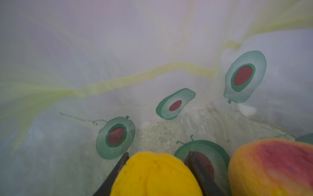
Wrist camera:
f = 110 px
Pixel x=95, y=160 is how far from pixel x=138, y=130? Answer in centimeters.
About 5.3 cm, straight-line.

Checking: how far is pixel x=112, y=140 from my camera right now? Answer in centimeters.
It's roughly 12.8 cm from the lens.

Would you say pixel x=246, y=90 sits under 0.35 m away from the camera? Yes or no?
Yes

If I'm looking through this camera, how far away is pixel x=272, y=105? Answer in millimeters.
Pixel x=272, y=105 sits about 133 mm away.

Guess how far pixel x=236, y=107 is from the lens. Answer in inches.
That's 5.4 in.

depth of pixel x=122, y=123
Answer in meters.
Roughly 0.139 m.

